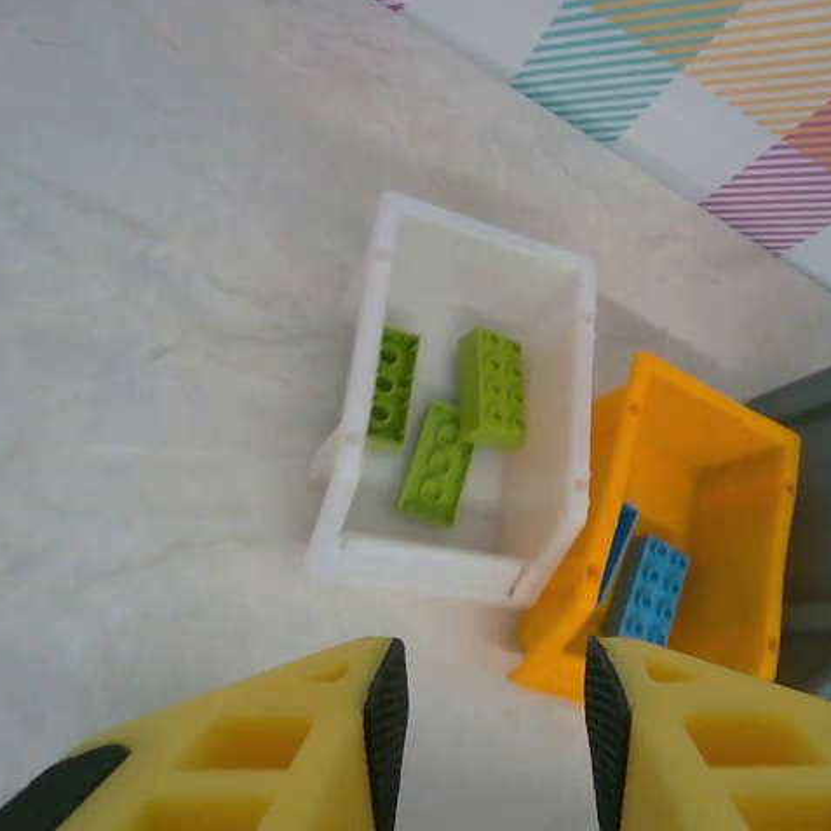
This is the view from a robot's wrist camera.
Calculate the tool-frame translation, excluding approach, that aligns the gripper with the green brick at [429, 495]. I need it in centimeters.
left by 3.3 cm; down by 12.6 cm
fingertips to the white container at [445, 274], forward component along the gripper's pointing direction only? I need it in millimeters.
299 mm
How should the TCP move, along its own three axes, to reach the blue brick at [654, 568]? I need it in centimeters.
right by 9.4 cm; down by 18.1 cm; forward by 24.8 cm
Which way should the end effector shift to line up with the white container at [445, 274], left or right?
left
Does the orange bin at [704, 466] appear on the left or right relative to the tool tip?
right
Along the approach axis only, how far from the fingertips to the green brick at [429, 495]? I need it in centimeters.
24.0 cm
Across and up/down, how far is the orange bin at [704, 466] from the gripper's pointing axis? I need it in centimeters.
right by 13.9 cm; down by 15.4 cm
